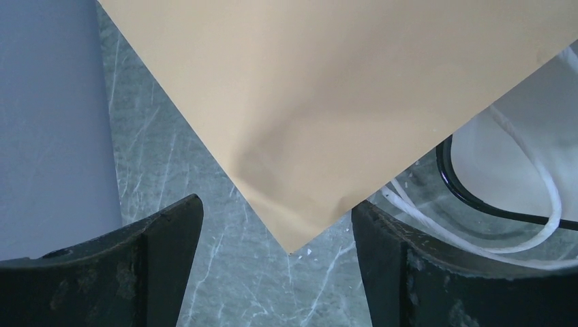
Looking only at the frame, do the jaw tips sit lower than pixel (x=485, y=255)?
no
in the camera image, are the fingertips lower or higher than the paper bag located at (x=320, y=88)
lower
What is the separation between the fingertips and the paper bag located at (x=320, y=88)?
5.8 centimetres
